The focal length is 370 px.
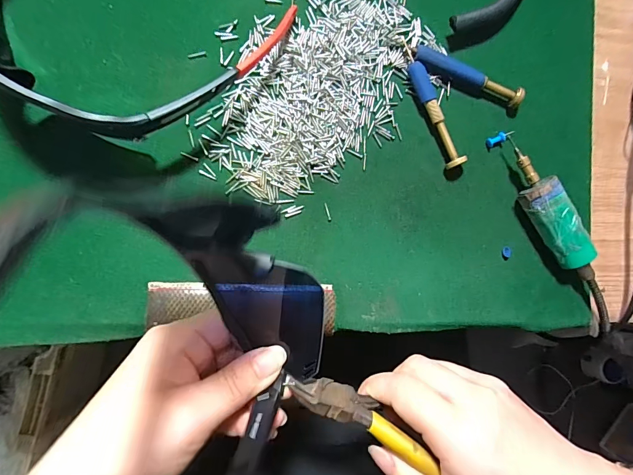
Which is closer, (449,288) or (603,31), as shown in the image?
(449,288)

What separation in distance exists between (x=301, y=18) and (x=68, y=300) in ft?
0.791

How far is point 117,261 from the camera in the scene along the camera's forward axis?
0.249 metres

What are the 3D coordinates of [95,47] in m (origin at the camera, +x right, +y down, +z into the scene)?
(-0.143, -0.124, 0.255)

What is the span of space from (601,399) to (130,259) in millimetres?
1368

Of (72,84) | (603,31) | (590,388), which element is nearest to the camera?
(72,84)

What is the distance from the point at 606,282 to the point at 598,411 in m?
1.136

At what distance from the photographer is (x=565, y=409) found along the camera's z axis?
1.058 meters

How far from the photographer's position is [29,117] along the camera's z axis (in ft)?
0.815

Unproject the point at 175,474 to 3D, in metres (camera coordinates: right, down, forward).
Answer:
(-0.059, 0.100, 0.163)

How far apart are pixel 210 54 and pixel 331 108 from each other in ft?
0.290

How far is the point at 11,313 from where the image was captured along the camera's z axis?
24.2 centimetres

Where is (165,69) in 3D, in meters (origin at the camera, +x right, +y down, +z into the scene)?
(-0.099, -0.111, 0.255)

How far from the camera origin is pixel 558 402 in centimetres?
105.7

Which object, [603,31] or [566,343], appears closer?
[603,31]

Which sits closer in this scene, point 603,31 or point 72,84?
point 72,84

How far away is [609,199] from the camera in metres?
0.279

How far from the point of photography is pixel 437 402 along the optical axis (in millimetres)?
181

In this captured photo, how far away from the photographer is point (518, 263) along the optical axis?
26.4cm

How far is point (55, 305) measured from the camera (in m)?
0.244

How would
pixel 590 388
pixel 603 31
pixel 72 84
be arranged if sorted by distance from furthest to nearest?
pixel 590 388
pixel 603 31
pixel 72 84

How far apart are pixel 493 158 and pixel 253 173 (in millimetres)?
178

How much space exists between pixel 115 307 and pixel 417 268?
0.659 ft
